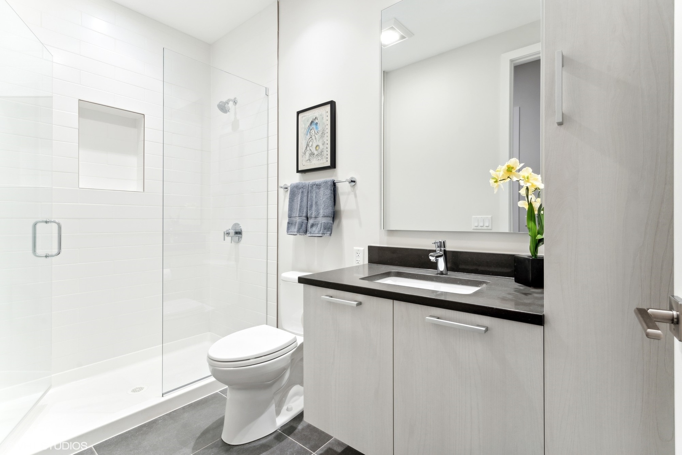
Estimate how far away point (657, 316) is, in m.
0.472
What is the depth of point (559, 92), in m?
0.706
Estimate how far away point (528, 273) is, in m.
1.099
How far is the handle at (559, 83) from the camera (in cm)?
71.1
